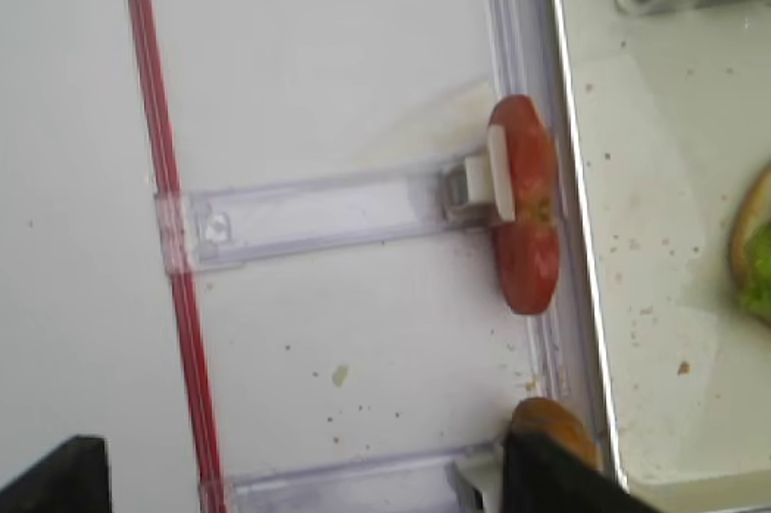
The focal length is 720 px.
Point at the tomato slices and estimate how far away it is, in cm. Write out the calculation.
Location: (524, 206)
Edges: (518, 94), (529, 314)
Apparent span = √((529 − 518)² + (314 − 94)²) = 220 px
Real span ≈ 9.0 cm
Depth = focal length × real span ÷ apparent span = 720 × 9.0 ÷ 220 = 29.5 cm
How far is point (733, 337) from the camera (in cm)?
34.2
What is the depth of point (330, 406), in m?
0.35
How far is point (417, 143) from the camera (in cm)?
34.1
